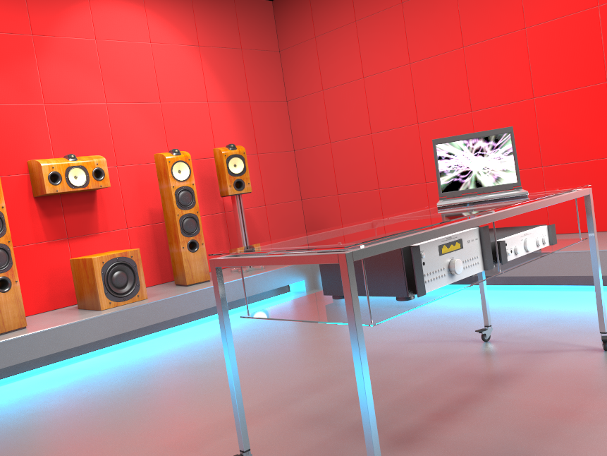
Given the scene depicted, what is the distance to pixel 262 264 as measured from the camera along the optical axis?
1.72 metres

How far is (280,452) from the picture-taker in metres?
2.05

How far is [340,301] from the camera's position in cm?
194

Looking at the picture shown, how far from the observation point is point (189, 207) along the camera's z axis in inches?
188

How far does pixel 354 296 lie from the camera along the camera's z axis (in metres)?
1.51

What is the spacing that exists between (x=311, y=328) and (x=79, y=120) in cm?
245

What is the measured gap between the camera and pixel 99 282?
4.12m

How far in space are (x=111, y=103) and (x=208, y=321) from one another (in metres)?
1.91

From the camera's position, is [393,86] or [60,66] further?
[393,86]

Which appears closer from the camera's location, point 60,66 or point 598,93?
point 598,93

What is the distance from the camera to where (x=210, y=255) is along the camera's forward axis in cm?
188

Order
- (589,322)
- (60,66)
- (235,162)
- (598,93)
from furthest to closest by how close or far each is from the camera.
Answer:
1. (235,162)
2. (60,66)
3. (598,93)
4. (589,322)

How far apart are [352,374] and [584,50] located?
9.59ft

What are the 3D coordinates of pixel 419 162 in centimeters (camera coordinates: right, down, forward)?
(98, -56, 533)

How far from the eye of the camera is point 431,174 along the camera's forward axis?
5.27m

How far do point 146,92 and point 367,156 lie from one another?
6.60 ft

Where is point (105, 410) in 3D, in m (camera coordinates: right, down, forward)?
(-0.89, 0.82, 2.77)

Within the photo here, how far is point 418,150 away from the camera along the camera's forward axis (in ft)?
17.5

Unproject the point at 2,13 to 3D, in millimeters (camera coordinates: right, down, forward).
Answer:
(-2128, -1517, 4390)

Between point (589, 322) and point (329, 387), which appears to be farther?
point (589, 322)

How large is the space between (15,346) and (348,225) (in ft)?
7.66

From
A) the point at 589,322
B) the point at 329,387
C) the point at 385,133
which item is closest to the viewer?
the point at 329,387

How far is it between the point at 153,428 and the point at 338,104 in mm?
4035
